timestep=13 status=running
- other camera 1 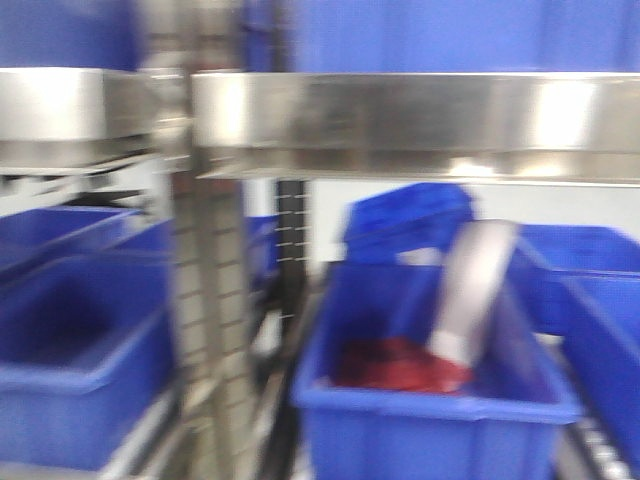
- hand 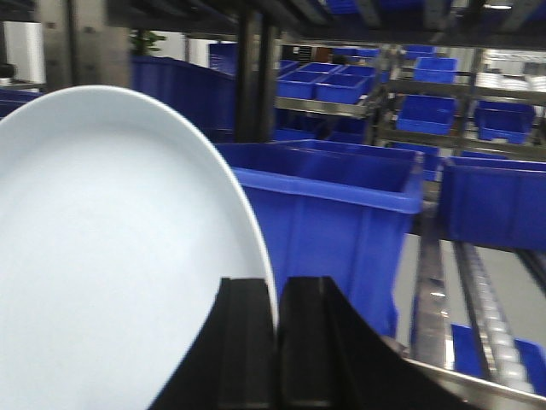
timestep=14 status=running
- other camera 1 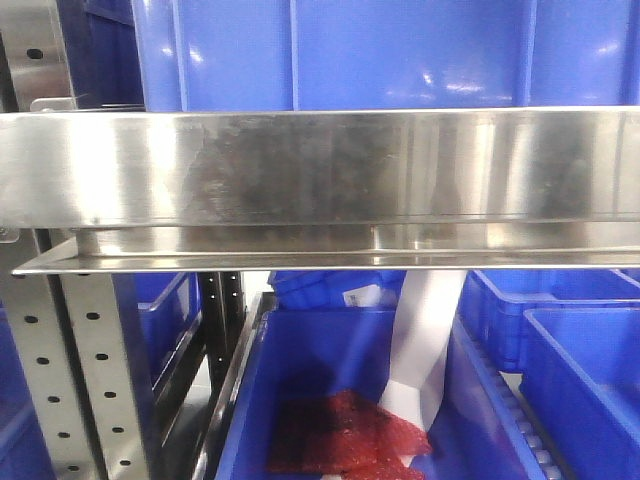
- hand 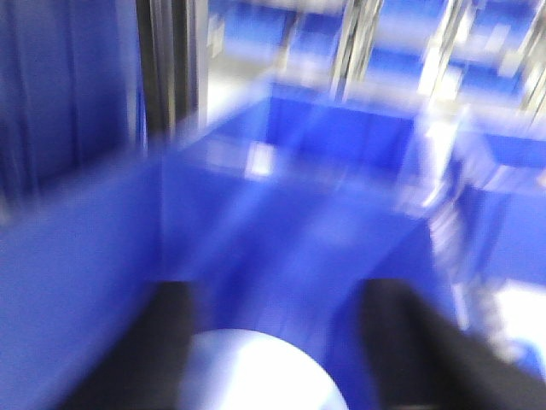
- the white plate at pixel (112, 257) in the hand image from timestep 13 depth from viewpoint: 17 cm
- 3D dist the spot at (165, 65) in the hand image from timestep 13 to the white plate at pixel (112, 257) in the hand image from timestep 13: 91 cm
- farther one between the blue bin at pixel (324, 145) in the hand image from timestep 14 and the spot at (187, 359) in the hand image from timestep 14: The blue bin at pixel (324, 145) in the hand image from timestep 14
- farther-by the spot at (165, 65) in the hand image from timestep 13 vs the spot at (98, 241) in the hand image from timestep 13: 83 cm
